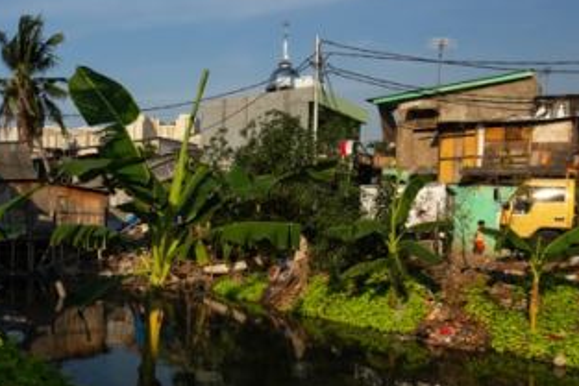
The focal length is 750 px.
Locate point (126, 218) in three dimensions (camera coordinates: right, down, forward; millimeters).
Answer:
(-8137, 1289, 36646)

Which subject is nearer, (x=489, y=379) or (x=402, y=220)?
(x=489, y=379)

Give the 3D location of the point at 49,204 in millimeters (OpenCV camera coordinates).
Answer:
(-8746, 388, 26446)

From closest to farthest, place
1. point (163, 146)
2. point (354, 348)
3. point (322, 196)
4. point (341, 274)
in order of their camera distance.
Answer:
point (354, 348) < point (341, 274) < point (322, 196) < point (163, 146)

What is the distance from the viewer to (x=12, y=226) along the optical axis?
933 inches

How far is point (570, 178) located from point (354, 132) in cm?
1544

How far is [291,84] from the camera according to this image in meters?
37.3

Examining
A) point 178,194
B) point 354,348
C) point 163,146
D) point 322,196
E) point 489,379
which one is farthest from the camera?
point 163,146

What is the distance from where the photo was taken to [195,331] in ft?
56.4

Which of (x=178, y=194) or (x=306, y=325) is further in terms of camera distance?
(x=306, y=325)

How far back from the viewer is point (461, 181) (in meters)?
25.0

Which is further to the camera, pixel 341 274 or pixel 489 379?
pixel 341 274

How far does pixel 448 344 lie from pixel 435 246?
6310mm

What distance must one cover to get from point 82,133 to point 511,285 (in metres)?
40.0

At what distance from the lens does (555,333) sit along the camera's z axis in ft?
50.6

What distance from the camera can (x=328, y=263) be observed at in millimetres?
21312

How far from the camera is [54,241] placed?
938 cm

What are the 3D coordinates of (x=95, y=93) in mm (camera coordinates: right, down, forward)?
(-2478, -1268, 9435)

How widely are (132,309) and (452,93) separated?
15.6 m

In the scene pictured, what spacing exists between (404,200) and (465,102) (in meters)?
13.4

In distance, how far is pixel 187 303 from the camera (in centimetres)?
2214

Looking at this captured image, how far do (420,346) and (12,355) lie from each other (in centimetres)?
965

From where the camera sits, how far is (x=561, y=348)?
14.9 meters
